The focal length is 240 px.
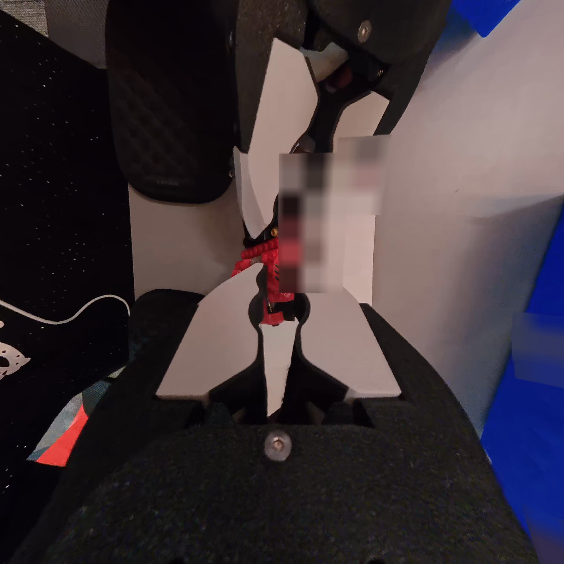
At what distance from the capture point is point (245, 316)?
0.09 meters

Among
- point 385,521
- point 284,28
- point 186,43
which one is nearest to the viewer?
point 385,521

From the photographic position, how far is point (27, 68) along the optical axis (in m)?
0.17

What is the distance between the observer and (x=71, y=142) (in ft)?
0.67

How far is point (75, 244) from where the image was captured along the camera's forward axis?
8.66 inches

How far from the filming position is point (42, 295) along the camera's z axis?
0.648 ft

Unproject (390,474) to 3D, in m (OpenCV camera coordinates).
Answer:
(0.021, 0.037, 0.045)

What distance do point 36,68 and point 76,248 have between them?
0.14m

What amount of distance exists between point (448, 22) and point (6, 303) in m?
0.41

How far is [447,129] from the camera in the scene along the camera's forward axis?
20.7 centimetres

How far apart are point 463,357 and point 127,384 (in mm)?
305

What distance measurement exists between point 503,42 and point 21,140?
1.238ft

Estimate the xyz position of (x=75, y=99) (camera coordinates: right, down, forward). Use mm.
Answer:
(-177, -157, 204)

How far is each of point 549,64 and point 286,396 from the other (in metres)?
0.39

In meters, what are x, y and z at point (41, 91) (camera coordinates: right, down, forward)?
(-0.183, -0.145, 0.180)

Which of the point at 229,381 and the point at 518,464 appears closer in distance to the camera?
the point at 229,381

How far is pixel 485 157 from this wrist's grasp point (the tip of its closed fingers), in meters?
0.21

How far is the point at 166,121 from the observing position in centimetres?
22.3

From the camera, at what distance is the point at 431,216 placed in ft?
0.74

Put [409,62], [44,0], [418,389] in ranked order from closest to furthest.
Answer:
1. [418,389]
2. [409,62]
3. [44,0]

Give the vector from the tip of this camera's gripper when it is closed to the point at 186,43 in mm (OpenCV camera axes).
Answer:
(-82, -196, 61)

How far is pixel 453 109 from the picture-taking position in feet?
0.67

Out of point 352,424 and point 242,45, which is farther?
point 242,45

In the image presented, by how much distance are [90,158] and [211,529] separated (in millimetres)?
295

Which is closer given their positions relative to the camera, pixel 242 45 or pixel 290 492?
pixel 290 492

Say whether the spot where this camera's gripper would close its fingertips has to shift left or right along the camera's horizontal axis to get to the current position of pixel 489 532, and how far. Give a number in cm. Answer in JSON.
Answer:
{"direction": "right", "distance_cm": 3.5}

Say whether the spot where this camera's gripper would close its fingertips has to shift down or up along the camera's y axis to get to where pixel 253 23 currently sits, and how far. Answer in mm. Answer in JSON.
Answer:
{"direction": "up", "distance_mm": 78}
